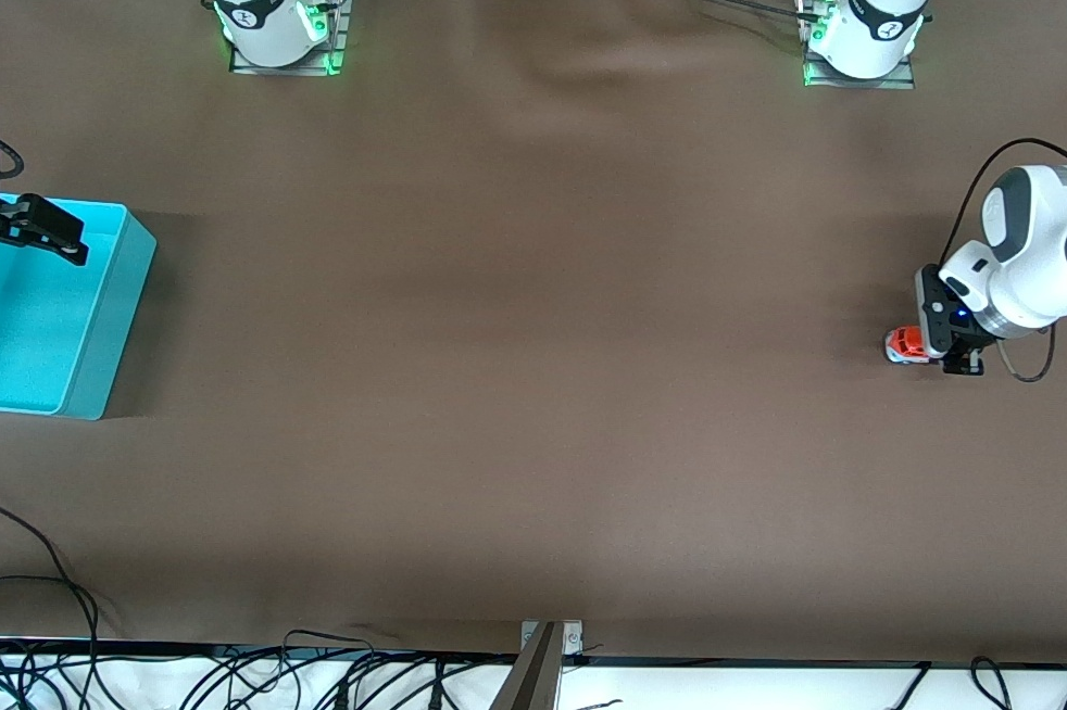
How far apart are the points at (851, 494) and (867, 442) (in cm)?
8.3
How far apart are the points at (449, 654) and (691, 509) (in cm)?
38.8
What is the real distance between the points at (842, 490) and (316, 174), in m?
0.965
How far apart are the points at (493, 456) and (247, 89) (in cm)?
78.1
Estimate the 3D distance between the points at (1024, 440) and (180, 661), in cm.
123.4
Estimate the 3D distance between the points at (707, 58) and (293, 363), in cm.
86.9
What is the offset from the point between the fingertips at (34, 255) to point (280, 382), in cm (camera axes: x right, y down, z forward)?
9.6, 15.9, 37.4
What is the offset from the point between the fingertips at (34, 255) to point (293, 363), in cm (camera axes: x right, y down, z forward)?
11.3, 13.0, 38.1
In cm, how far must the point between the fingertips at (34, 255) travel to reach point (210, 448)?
42.4
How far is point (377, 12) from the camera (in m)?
1.290
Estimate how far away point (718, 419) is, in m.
1.054
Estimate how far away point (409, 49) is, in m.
1.263
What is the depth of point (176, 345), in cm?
109.3
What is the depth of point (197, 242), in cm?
114.9
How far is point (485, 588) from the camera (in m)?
0.979
